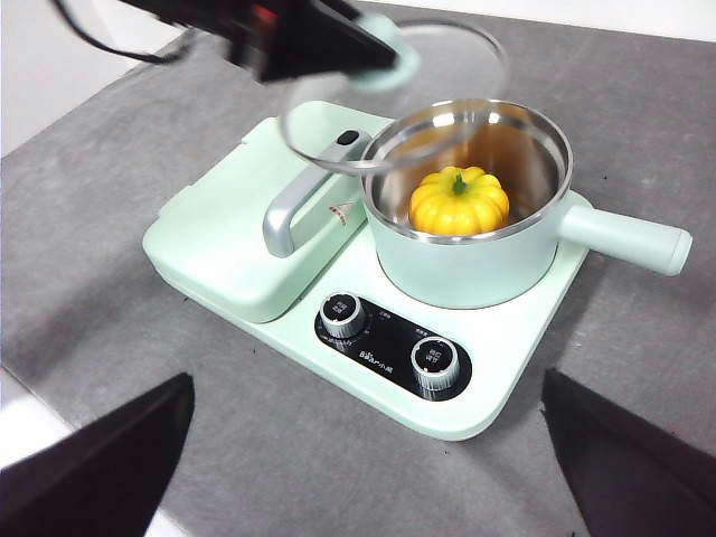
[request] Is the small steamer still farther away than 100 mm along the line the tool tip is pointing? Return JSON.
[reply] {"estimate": true}
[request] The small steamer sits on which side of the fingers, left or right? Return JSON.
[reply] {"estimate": "right"}
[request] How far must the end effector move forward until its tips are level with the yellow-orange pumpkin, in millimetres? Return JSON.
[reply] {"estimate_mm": 289}
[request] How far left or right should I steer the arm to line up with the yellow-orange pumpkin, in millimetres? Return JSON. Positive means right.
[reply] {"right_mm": 73}
